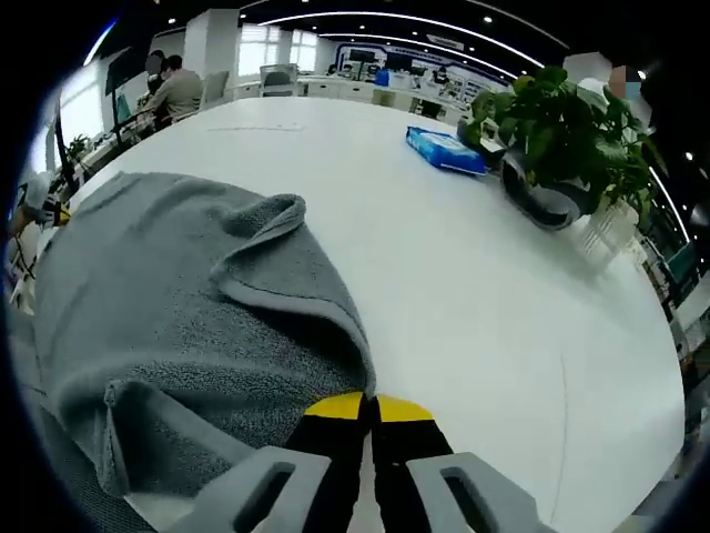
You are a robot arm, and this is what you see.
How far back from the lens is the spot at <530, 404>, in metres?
0.122 metres or so.
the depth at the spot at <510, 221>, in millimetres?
About 282 millimetres.
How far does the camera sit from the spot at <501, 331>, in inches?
6.3 inches, roughly.
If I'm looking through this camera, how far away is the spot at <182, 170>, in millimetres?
The depth is 261 millimetres.
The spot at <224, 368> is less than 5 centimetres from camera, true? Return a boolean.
False
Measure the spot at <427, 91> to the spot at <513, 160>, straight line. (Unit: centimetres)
Close to 296.8 centimetres.
